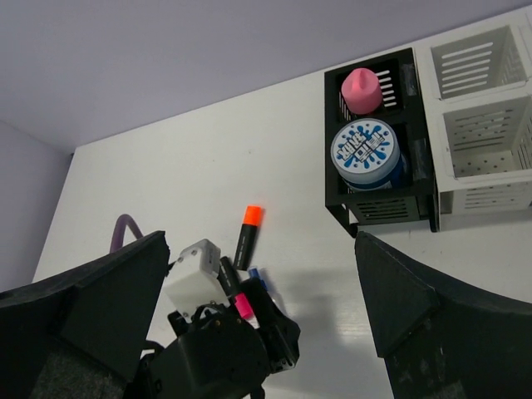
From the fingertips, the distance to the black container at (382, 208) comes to 25.6 centimeters.
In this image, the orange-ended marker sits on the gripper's left.
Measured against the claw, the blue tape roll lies right.
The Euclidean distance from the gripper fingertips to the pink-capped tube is 26.7 centimeters.
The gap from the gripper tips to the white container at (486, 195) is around 26.8 centimeters.
